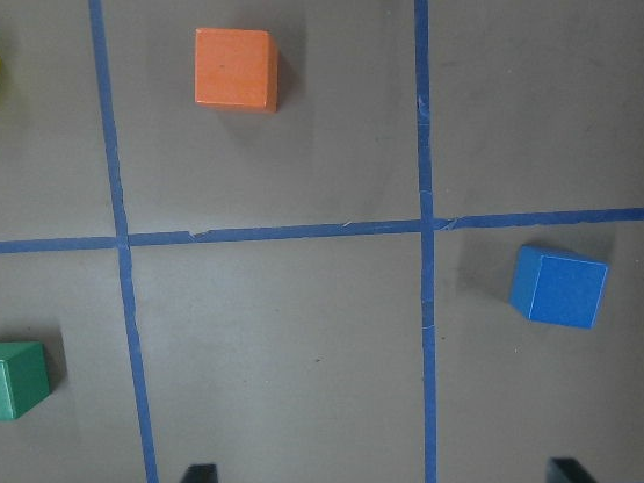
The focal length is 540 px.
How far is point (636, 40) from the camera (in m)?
0.40
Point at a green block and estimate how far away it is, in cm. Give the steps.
Location: (5, 372)
Opposite edges: (7, 343), (7, 419)
Size in the image = 419 - 343 = 76 px
Physical size ~ 6.3 cm
Depth = focal length * physical size / size in the image = 540 * 6.3 / 76 = 44.8 cm
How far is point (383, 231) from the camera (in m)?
0.43
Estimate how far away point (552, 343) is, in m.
0.45
